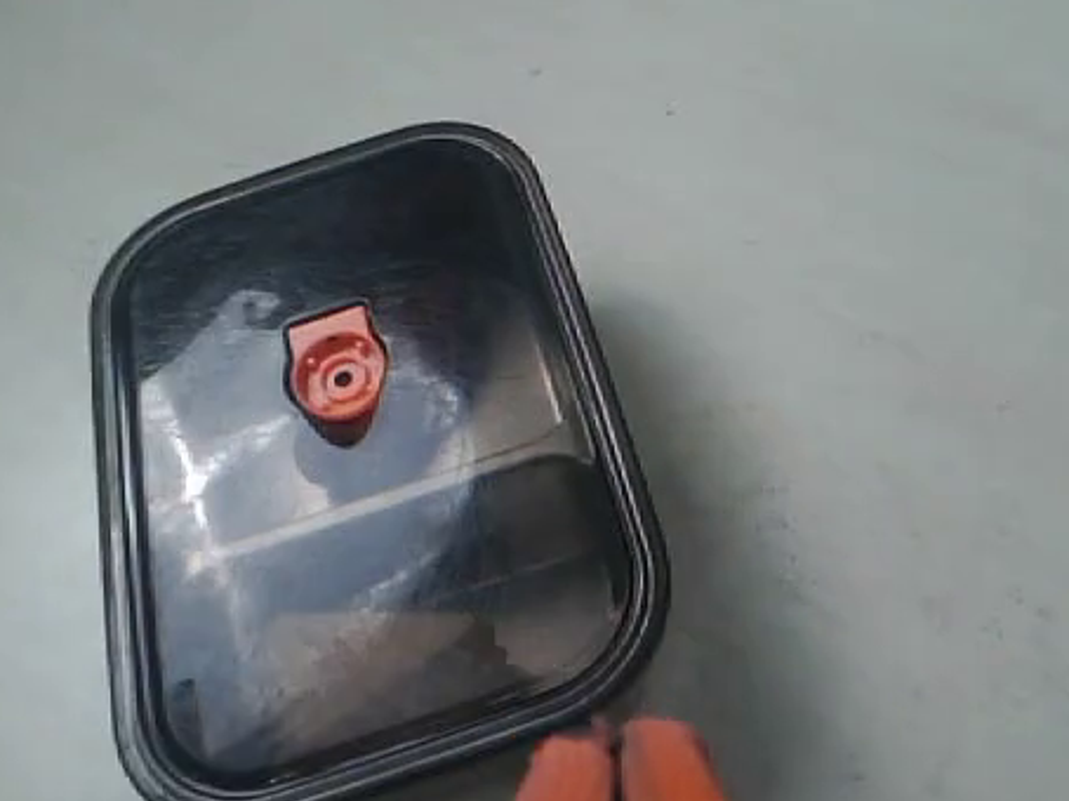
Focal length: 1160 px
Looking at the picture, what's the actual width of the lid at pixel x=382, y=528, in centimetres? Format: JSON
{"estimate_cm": 15.0}
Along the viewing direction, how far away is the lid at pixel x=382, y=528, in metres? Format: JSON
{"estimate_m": 0.324}
